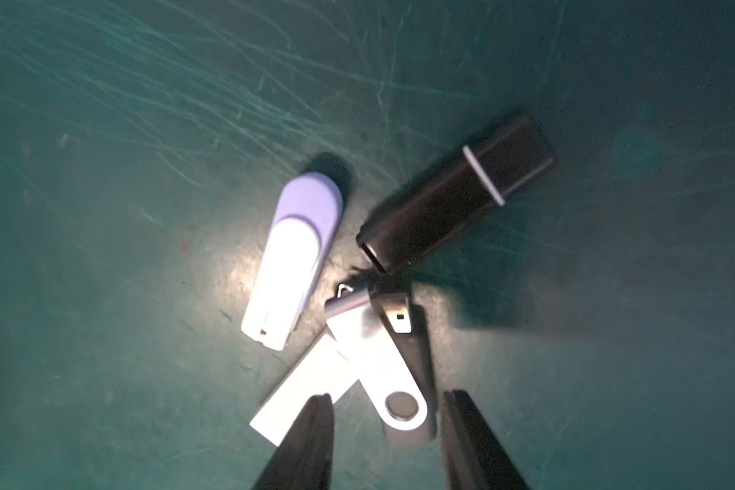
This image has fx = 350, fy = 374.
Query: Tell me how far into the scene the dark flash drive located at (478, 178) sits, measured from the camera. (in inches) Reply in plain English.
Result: The distance between the lens and the dark flash drive located at (478, 178) is 3.7 in.
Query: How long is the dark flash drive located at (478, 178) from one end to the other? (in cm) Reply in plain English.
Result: Along its longest axis, the dark flash drive located at (478, 178) measures 5.7 cm.
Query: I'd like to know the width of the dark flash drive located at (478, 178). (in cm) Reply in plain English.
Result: The dark flash drive located at (478, 178) has a width of 1.7 cm.
